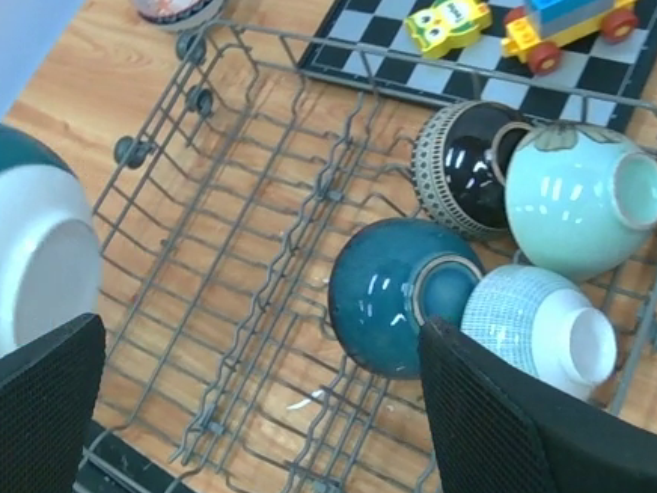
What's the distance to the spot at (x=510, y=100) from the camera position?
576mm
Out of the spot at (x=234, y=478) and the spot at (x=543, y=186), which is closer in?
The spot at (x=543, y=186)
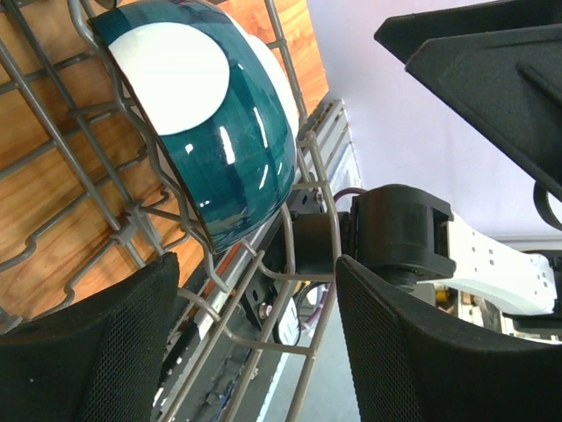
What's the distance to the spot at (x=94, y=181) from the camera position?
196mm
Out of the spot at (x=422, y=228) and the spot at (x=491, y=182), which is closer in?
The spot at (x=422, y=228)
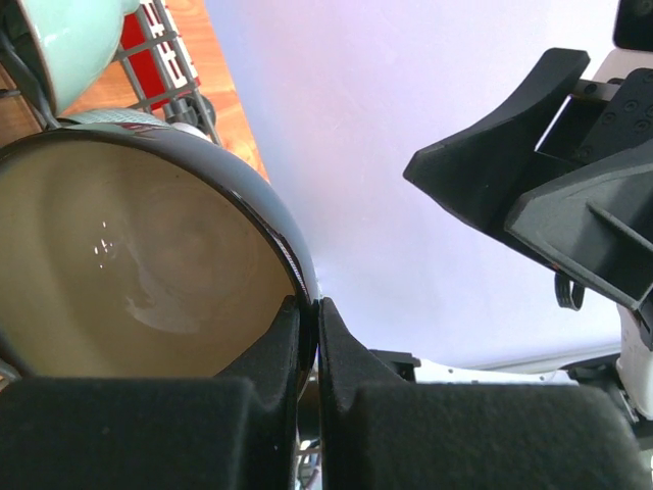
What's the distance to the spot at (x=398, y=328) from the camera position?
791mm
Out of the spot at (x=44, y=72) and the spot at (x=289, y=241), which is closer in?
The spot at (x=289, y=241)
